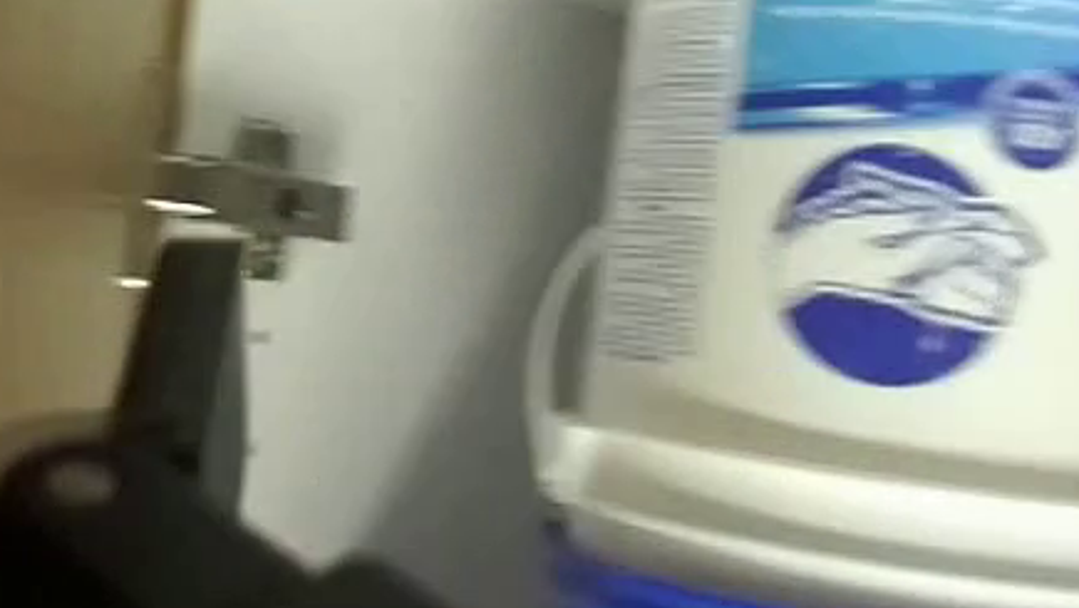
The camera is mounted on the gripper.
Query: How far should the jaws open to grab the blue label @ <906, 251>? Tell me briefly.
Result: It measures about 0.056 meters.
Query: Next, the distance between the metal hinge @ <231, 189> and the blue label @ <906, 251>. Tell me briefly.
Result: 0.173 meters or so.
